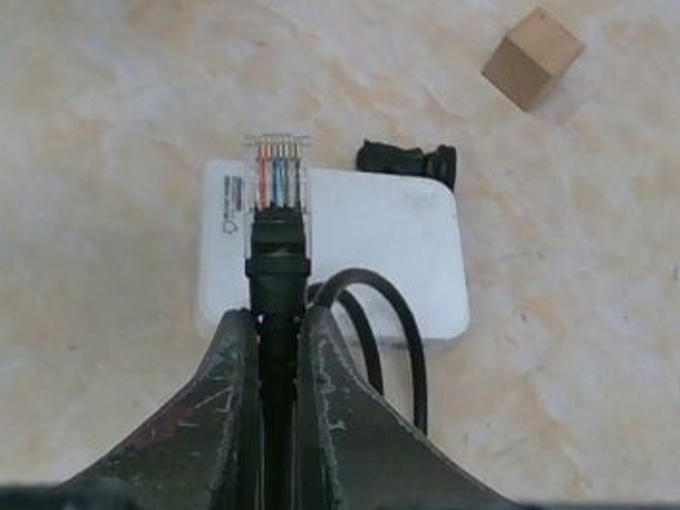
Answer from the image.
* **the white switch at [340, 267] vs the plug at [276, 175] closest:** the plug
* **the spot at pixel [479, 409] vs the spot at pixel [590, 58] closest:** the spot at pixel [479, 409]
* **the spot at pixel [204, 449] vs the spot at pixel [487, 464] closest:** the spot at pixel [204, 449]
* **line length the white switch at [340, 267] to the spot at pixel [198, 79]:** 0.112 m
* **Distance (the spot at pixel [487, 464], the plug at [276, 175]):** 0.212 m
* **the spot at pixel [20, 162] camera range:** 0.324 m
